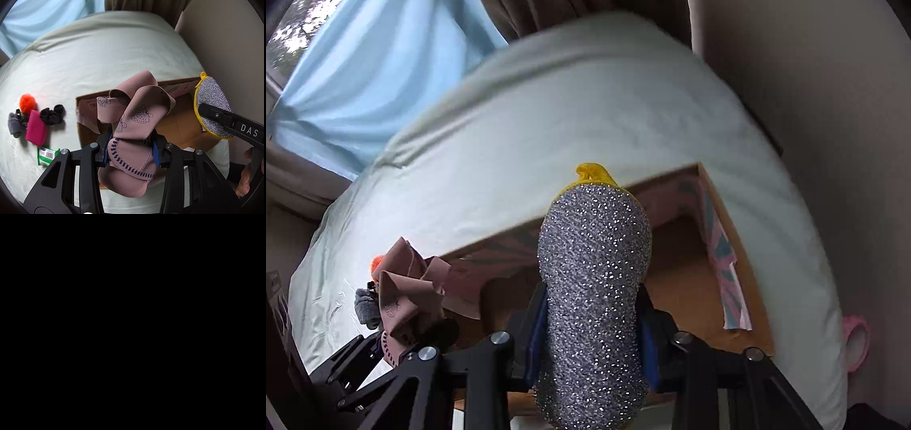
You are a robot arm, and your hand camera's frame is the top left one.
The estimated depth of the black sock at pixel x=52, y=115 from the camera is 220 mm.
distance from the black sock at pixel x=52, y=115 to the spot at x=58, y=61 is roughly 231 mm
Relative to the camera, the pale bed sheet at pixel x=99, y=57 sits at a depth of 322 mm.
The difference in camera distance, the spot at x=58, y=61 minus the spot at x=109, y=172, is 232 mm.
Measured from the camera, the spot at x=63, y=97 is 267 mm away.
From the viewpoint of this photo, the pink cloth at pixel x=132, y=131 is 86 mm away.
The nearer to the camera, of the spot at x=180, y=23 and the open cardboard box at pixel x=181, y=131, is the open cardboard box at pixel x=181, y=131.
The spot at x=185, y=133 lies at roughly 251 mm from the camera.
